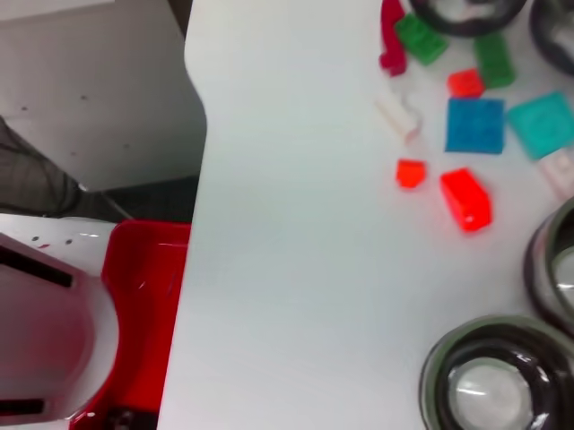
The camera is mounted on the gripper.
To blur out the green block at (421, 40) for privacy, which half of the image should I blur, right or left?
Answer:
right
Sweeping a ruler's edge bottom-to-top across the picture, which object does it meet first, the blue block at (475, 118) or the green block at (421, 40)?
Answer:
the blue block
